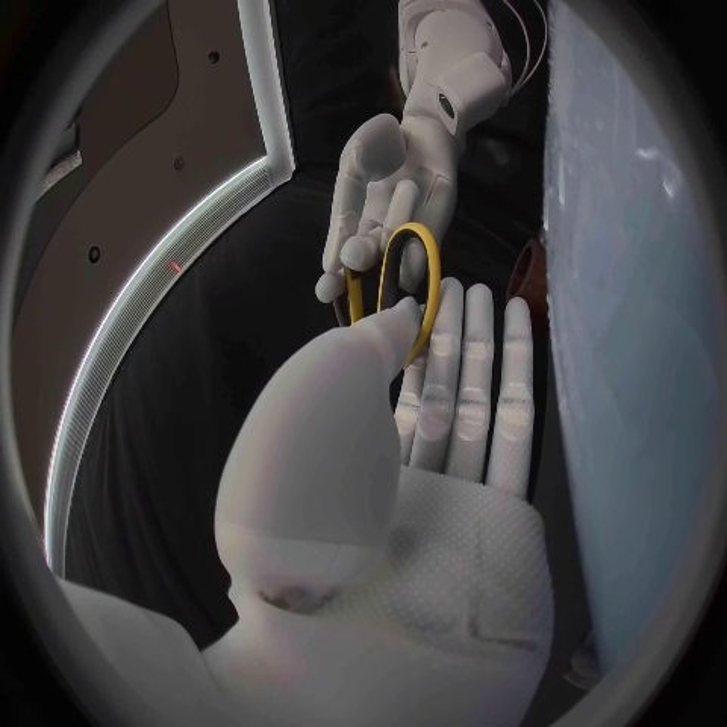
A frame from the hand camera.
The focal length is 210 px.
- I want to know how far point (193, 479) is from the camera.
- 48.9 cm
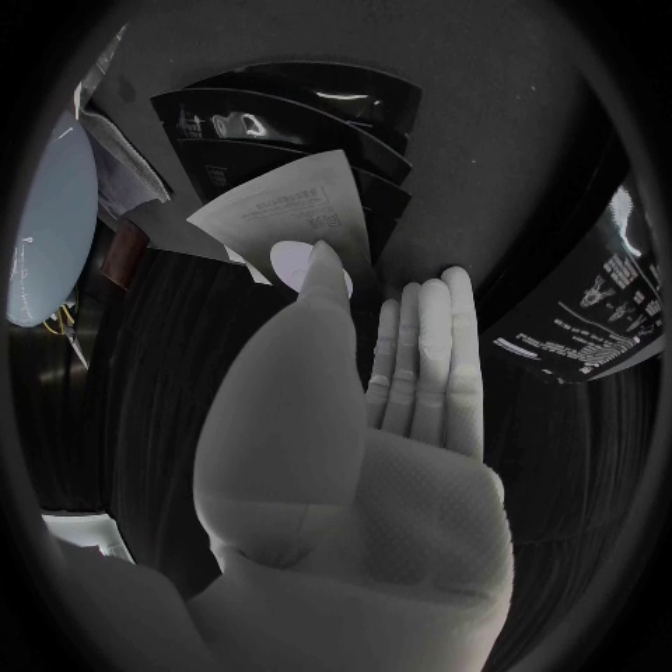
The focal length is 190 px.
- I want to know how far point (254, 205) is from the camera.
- 9.9 cm
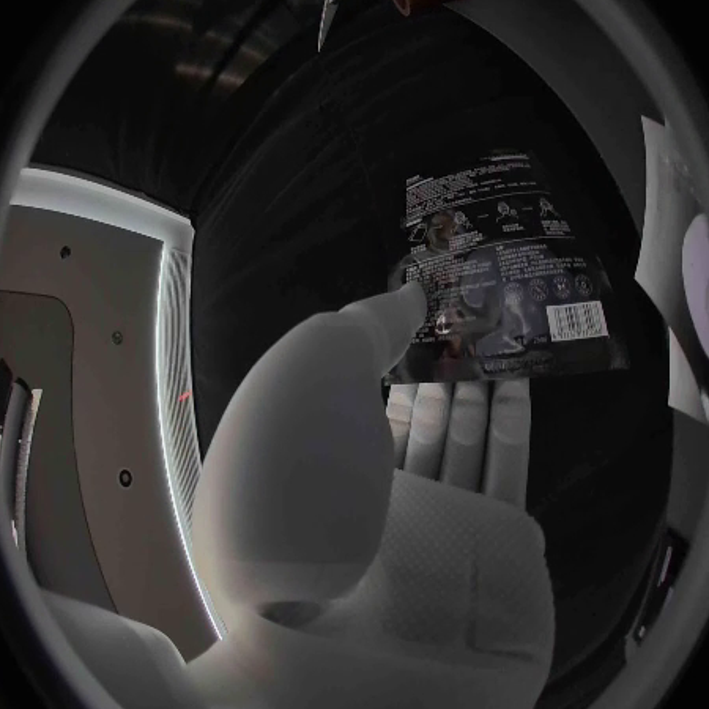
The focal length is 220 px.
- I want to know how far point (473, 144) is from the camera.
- 43.0 cm
